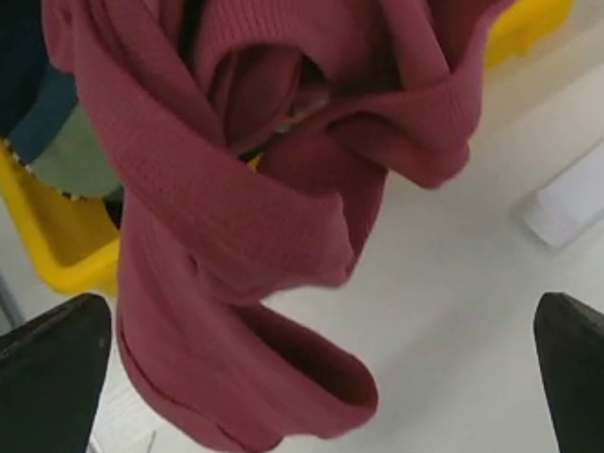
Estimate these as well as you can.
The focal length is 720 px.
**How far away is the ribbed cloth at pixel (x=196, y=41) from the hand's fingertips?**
0.062 m

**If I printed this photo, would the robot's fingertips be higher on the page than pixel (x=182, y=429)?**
yep

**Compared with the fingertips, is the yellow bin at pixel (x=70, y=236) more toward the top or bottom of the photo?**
top

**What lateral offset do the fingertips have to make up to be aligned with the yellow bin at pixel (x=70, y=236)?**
left 0.147 m

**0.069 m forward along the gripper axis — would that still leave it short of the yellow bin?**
yep

